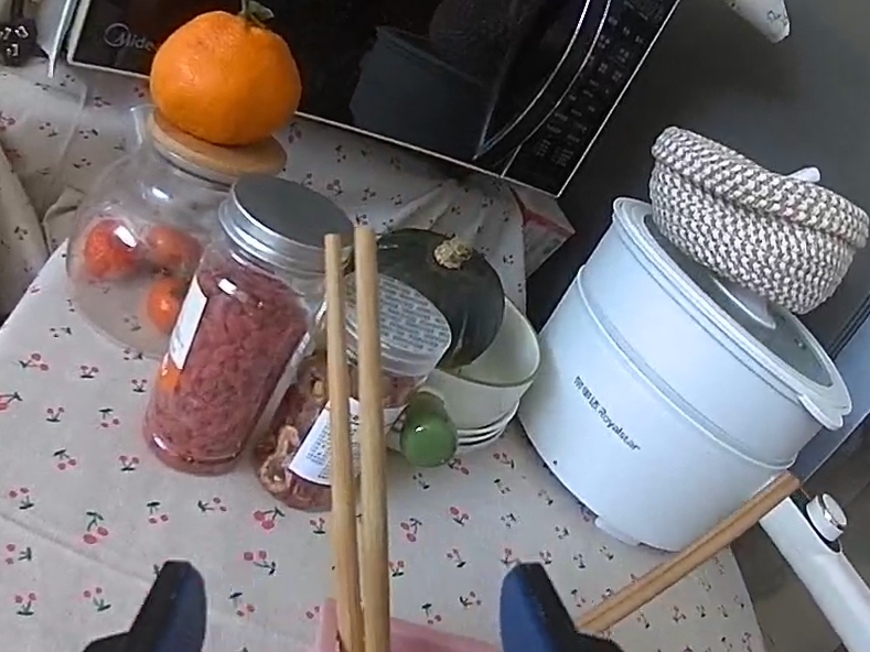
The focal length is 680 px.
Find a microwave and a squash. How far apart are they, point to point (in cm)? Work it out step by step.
Microwave: at (463, 11), depth ≈ 43.3 cm
Squash: at (438, 264), depth ≈ 40.3 cm
Difference across the image ≈ 20.7 cm
Depth difference = 43.3 − 40.3 = 3.0 cm
Straight-line distance = √(difference across the image² + depth difference²) = √(20.7² + 3.0²) = 20.9 cm
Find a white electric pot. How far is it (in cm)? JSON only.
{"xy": [670, 394], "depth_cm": 39.0}
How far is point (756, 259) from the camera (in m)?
0.371
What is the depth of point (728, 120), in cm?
60.4
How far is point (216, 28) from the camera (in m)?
0.305
